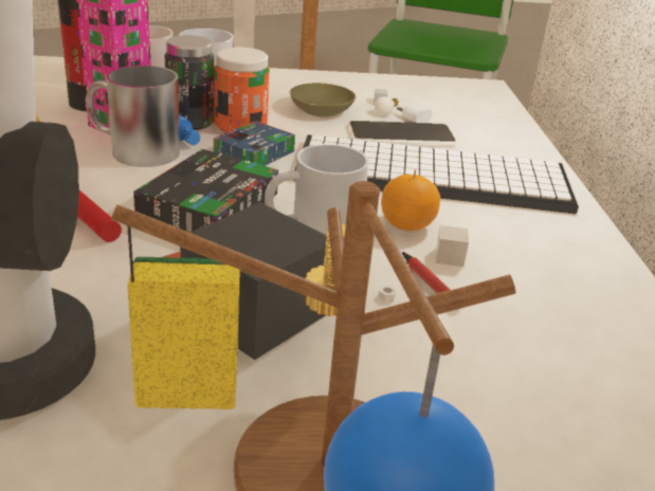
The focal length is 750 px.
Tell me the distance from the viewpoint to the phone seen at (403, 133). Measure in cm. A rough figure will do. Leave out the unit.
110

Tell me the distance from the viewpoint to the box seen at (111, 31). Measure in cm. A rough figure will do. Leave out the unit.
96

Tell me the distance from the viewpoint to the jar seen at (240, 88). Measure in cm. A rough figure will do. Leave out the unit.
103

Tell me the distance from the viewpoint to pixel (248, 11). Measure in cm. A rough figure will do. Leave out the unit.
239

